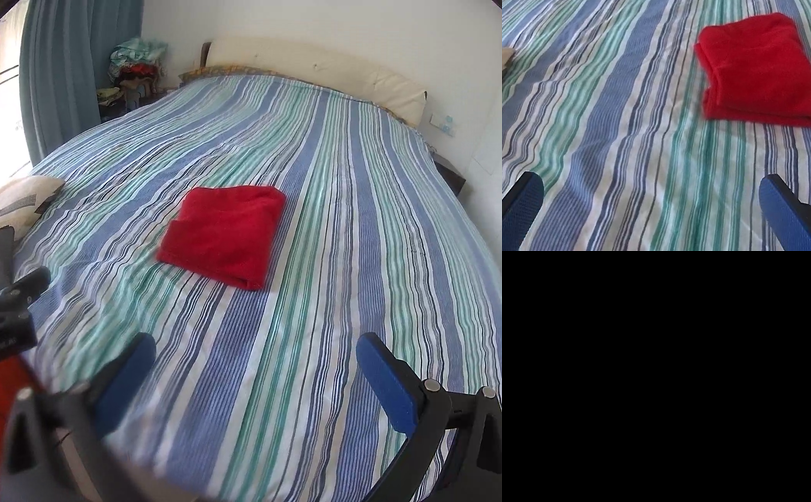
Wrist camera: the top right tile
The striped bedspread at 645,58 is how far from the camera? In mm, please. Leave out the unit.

471

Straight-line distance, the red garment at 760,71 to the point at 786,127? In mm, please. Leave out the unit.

102

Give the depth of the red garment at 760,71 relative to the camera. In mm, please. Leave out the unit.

384

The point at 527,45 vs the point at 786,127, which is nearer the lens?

point at 786,127

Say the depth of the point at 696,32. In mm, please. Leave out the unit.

494

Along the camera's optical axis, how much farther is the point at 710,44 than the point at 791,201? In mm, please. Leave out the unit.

347

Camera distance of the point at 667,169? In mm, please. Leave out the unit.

326

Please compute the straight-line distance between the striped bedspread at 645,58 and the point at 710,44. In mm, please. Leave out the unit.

123

